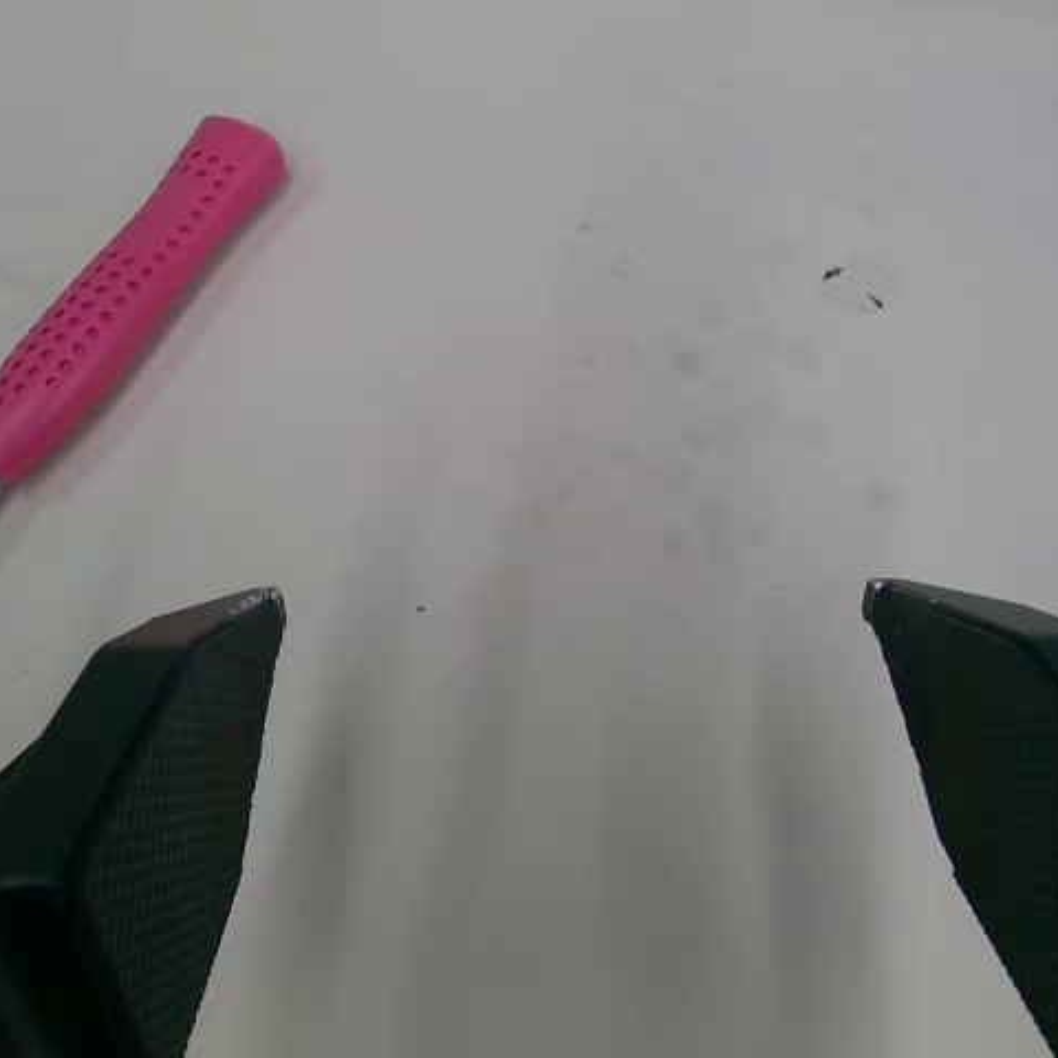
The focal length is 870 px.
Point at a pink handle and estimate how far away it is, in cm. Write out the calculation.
Location: (58, 373)
Edge pixels: (83, 271), (153, 329)
Size in pixels = √((153 − 83)² + (329 − 271)²) = 91 px
Actual size ≈ 2.0 cm
Distance = focal length × actual size ÷ size in pixels = 870 × 2.0 ÷ 91 = 19.1 cm
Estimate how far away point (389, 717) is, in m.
0.160
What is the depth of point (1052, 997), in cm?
7.0
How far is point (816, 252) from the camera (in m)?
0.204
